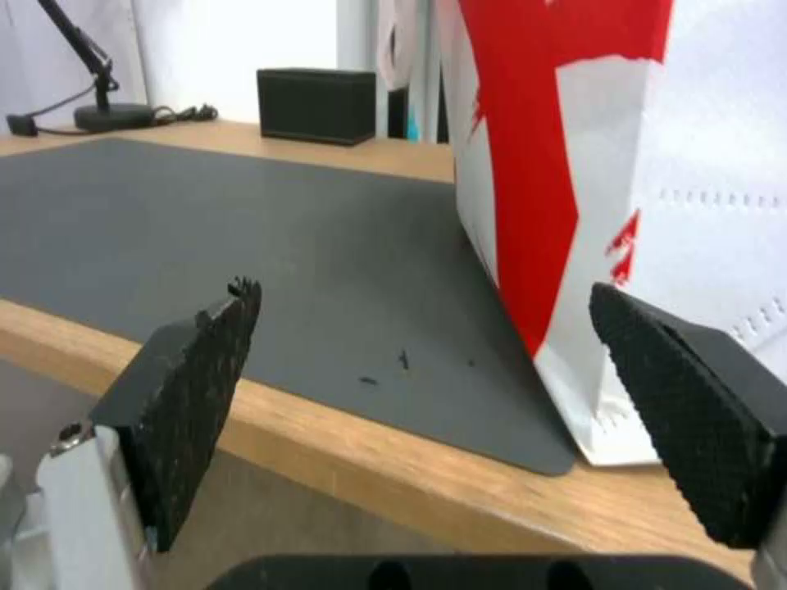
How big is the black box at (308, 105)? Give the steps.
Physical span ~ 22.6 cm
Opposite edges: (259, 103), (374, 109)
Span in the image = sqrt((374 - 259)**2 + (109 - 103)**2) = 115 px
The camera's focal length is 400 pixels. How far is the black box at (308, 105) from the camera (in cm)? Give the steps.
Distance from the camera = focal length * physical span / span in the image = 400 * 22.6 / 115 = 78.6 cm
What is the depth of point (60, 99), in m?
1.055
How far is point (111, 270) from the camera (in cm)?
36.0
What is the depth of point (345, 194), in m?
0.532
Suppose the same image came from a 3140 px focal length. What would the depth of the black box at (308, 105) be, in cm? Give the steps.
Distance from the camera = focal length * physical span / span in the image = 3140 * 22.6 / 115 = 617.1 cm
